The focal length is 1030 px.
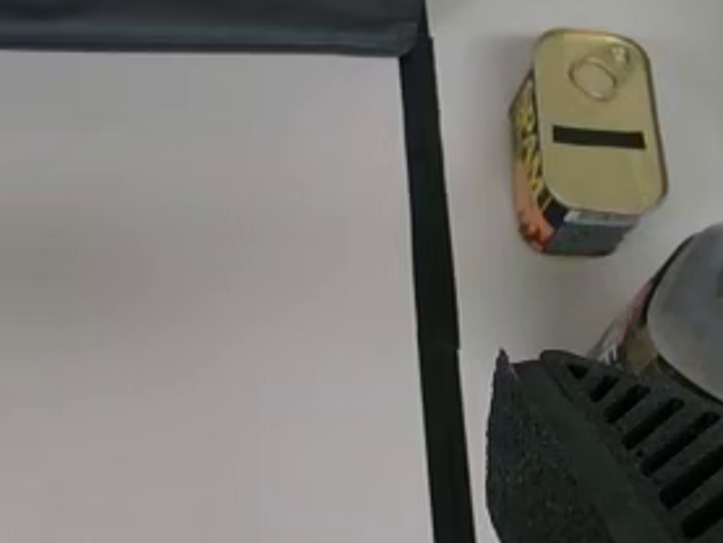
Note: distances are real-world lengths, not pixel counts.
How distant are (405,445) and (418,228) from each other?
0.362 ft

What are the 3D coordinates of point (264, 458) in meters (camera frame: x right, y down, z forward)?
(-0.042, 0.081, 0.443)

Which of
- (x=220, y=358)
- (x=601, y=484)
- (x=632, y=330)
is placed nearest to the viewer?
(x=601, y=484)

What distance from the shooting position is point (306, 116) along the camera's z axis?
1.734 ft

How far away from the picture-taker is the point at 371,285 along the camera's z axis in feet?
1.607

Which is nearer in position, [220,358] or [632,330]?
[632,330]

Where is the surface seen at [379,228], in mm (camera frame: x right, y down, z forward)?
(7, -20, 505)

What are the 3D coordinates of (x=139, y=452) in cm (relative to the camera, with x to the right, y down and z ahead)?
(-9.6, 7.9, 43.5)

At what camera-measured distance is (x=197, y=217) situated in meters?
0.492

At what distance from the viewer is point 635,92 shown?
0.506m

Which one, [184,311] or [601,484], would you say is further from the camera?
[184,311]

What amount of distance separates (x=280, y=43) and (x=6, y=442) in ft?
0.814

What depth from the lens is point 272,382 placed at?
18.09 inches

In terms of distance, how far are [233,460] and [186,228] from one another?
11.7cm

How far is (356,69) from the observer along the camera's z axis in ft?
1.795

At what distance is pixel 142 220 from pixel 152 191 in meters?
0.017

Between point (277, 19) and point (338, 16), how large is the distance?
3.1 cm

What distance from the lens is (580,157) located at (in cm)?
48.4

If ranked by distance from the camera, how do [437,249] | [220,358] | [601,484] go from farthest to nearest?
[437,249]
[220,358]
[601,484]

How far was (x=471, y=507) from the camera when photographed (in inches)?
17.65

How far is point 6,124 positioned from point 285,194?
0.476ft

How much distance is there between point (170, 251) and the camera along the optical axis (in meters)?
0.481
